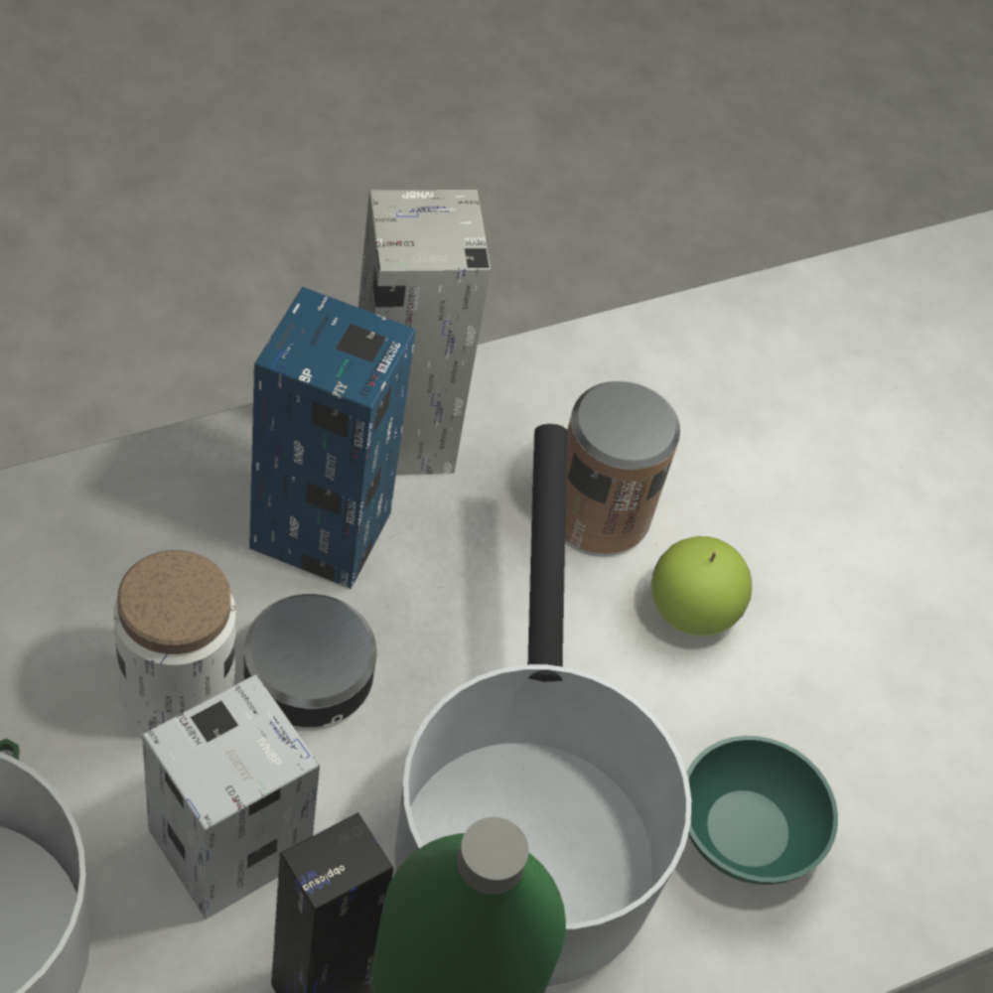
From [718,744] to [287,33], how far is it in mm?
1619

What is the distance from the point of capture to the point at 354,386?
1.093m

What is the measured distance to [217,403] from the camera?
2.134 metres

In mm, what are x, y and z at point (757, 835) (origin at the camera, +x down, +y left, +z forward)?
(217, -167, 1173)

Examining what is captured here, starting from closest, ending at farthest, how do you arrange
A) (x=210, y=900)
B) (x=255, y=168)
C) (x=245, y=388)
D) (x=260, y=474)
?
(x=210, y=900) < (x=260, y=474) < (x=245, y=388) < (x=255, y=168)

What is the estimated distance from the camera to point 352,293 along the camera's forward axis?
225.8cm

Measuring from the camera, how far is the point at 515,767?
3.871 feet

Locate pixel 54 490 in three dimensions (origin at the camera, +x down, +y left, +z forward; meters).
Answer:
(-0.004, 0.305, 1.264)

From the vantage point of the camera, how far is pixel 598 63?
8.401 feet

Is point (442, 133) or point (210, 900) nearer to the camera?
point (210, 900)

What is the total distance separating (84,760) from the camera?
3.773 ft

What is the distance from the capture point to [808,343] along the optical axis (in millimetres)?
1430

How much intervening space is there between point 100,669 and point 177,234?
1.183 metres

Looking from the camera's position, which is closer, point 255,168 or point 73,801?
point 73,801

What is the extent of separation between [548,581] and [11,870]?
0.368m

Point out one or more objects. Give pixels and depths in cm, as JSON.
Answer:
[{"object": "pot", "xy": [556, 762], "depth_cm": 118.6}]

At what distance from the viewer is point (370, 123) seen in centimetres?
243.5

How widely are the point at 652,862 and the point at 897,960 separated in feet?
0.532
